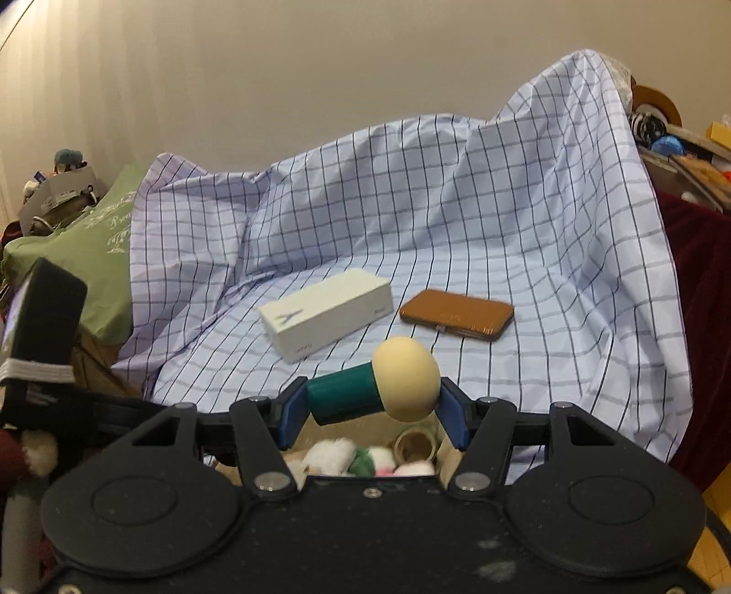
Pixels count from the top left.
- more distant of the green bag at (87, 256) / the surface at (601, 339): green bag at (87, 256)
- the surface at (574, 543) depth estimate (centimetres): 3.6
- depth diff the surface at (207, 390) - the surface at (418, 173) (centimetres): -19.5
